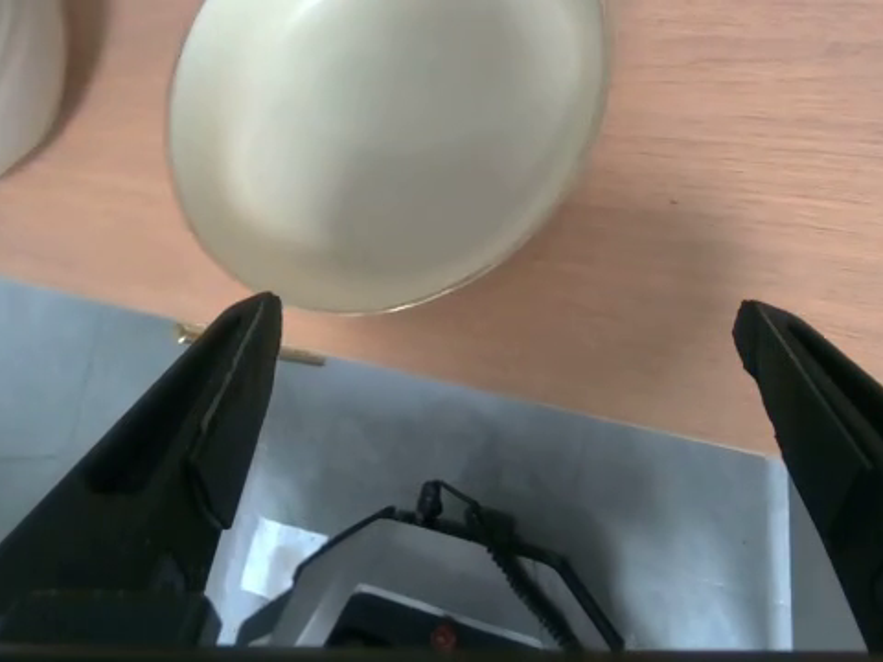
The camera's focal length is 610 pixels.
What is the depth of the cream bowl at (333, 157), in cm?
20.9
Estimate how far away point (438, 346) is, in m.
0.197
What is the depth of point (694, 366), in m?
0.175
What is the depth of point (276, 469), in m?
1.032
